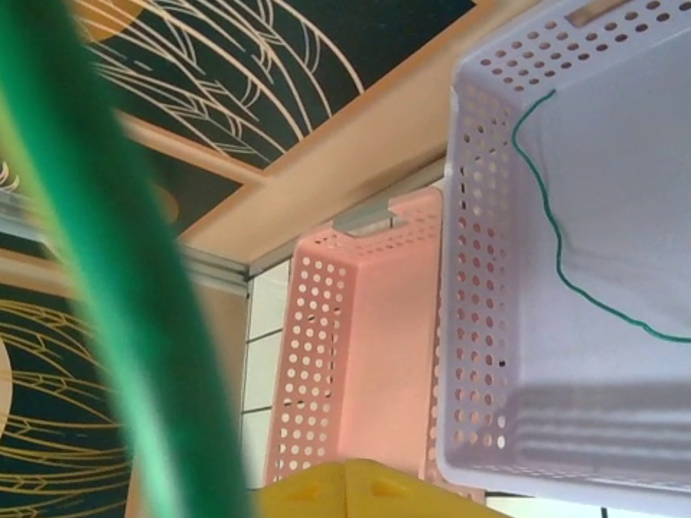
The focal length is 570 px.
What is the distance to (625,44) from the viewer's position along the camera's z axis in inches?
17.02

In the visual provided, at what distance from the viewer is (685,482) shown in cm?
33.4

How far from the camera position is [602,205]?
0.428 m

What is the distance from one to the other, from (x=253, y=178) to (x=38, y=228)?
12.28 inches

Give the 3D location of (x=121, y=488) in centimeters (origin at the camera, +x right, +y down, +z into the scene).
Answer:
(-29.3, 30.1, 72.7)

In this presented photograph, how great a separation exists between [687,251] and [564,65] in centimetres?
18.1

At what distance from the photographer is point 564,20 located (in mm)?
423

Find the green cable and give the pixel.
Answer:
[88, 260]

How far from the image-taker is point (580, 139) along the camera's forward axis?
45.9cm

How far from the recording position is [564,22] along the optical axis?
0.424 m

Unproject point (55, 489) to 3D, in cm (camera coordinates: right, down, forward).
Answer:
(-35.8, 28.5, 68.1)

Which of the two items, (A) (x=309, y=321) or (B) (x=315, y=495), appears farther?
(A) (x=309, y=321)

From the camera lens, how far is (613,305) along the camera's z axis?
40.0 centimetres

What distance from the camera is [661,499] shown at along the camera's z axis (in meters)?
0.271

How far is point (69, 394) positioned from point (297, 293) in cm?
36.2

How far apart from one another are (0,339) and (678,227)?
73.1cm

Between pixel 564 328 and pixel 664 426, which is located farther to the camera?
pixel 564 328

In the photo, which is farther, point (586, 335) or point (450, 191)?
point (450, 191)
